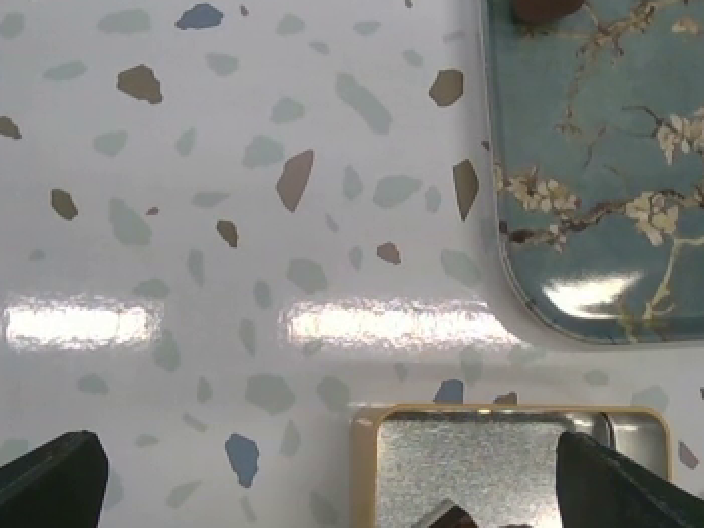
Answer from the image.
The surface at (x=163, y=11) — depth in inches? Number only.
13.1

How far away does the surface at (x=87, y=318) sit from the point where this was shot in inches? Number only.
12.1

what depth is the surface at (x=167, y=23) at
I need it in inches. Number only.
13.1

